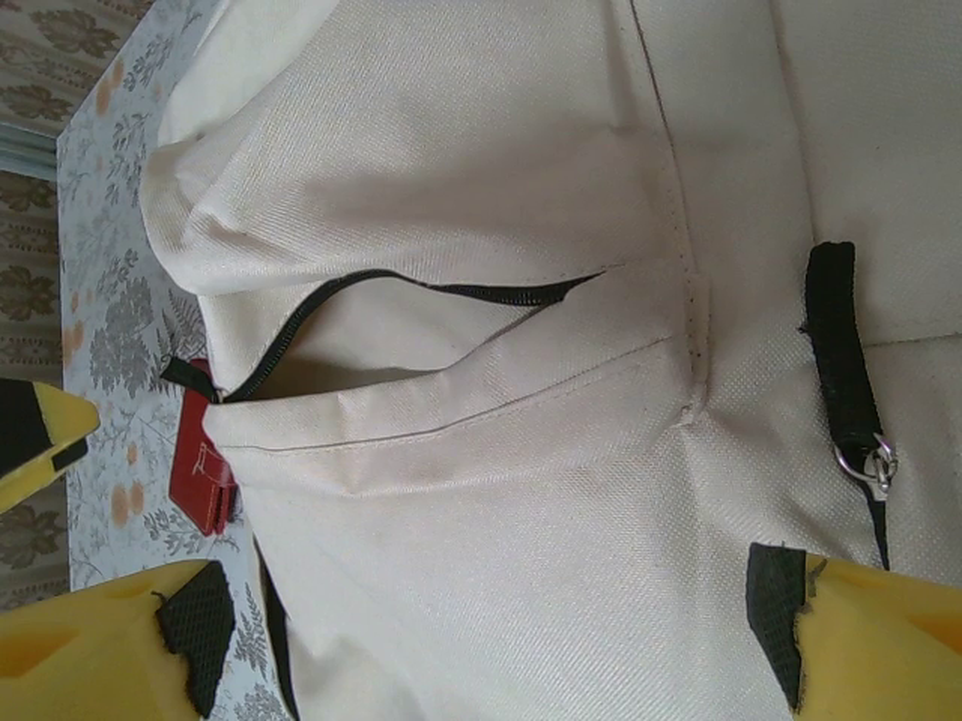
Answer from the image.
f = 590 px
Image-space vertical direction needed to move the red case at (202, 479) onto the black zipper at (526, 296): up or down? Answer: up
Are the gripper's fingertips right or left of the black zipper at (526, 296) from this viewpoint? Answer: left
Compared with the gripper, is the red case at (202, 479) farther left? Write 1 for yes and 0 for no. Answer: 1
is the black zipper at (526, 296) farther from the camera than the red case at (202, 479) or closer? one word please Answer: closer
